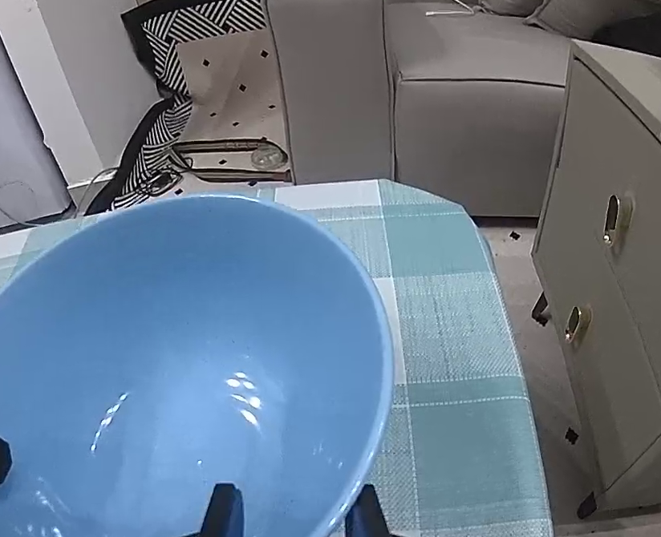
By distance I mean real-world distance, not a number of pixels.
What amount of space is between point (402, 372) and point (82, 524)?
17.2 centimetres

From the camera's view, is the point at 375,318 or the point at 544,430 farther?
the point at 544,430

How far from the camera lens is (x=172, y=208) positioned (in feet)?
0.668

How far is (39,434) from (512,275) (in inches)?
35.16

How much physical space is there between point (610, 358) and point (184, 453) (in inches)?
19.28

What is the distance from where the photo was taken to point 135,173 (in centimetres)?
128.8

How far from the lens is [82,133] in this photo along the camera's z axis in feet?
3.650

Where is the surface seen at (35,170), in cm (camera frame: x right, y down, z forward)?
(-76.7, -30.0, 113.3)

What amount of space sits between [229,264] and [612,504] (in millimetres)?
524

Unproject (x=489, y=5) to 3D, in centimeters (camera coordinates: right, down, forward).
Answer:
(40.2, -68.3, 107.5)

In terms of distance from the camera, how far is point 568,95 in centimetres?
57.3

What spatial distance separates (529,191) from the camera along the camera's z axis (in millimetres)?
914

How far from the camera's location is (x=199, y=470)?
0.594 feet

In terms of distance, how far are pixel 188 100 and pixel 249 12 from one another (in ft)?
1.252

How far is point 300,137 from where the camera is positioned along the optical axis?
872 millimetres

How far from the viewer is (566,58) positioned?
846mm

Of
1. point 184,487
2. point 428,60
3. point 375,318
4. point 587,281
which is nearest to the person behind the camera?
point 375,318

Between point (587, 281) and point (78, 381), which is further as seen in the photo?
point (587, 281)

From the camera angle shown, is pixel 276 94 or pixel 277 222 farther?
pixel 276 94

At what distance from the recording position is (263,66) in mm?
1542

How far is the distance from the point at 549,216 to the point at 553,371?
0.260 m

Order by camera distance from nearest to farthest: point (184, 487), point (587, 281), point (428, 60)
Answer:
point (184, 487) → point (587, 281) → point (428, 60)

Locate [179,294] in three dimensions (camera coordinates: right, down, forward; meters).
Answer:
(-0.067, 0.010, 0.211)
